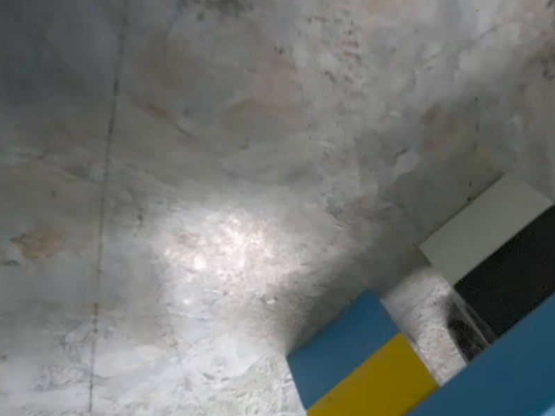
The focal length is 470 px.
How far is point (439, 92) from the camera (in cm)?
11.4
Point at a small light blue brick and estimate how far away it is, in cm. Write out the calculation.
Pixel: (364, 327)
Opposite edges: (296, 384), (385, 309)
Apparent size = √((385 - 296)² + (384 - 309)²) = 116 px
Physical size ≈ 3.1 cm
Distance = focal length · physical size / apparent size = 470 · 3.1 / 116 = 12.6 cm
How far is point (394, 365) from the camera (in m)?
0.115
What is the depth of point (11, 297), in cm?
10.1
